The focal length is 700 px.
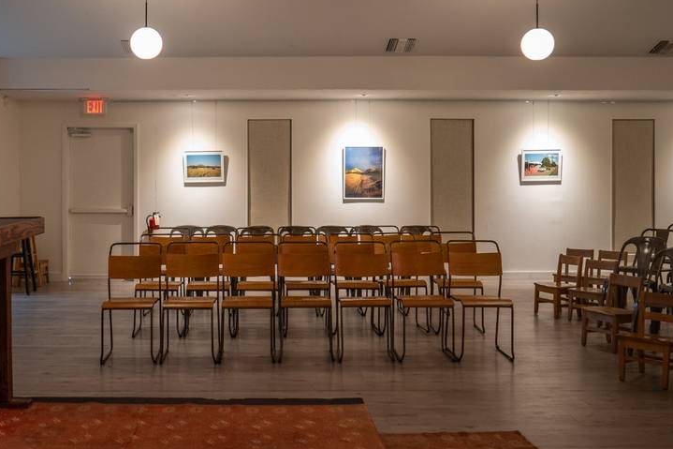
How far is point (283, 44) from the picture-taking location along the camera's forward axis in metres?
11.0

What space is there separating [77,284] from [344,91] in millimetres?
5730

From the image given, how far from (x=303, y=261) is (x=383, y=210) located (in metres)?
6.15

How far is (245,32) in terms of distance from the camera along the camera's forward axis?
10540mm

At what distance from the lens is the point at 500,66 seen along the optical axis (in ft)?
38.3

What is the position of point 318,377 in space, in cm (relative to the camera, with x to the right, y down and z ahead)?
(-14, 123, 563)

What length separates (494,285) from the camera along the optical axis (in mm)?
12130

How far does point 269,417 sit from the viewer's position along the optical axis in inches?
160

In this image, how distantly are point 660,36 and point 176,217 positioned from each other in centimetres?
850

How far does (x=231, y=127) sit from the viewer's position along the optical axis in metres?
12.6

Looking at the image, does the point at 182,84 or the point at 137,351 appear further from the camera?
the point at 182,84

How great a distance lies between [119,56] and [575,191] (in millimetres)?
8244

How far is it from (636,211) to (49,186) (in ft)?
34.7

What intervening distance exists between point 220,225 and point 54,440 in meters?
7.94

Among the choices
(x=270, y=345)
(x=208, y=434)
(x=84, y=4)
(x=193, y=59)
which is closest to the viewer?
(x=208, y=434)

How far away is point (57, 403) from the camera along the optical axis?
4236 millimetres

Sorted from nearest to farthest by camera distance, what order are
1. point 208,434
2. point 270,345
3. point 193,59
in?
1. point 208,434
2. point 270,345
3. point 193,59

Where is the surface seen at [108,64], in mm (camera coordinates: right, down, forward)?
(-3710, -2597, 11490)

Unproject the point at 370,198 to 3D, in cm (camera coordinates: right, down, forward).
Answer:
(61, -47, 1262)

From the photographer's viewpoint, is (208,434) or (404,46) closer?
(208,434)

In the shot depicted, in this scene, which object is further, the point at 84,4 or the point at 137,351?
the point at 84,4

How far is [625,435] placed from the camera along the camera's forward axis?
13.9ft

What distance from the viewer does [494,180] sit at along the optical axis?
12.7m
